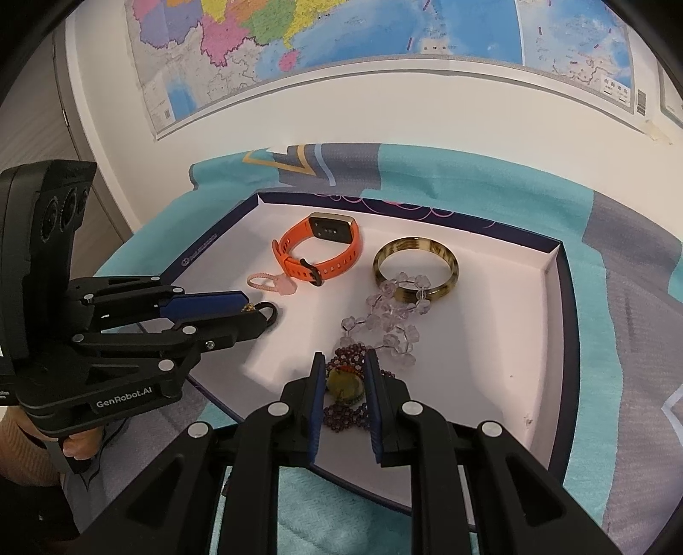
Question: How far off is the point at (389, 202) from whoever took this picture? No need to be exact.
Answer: I'd estimate 20 cm.

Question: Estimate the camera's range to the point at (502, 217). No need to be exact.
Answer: I'd say 23 cm.

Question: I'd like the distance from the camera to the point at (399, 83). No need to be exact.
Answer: I'd estimate 21 cm.

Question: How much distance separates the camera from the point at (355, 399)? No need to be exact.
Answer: Maybe 13 cm.

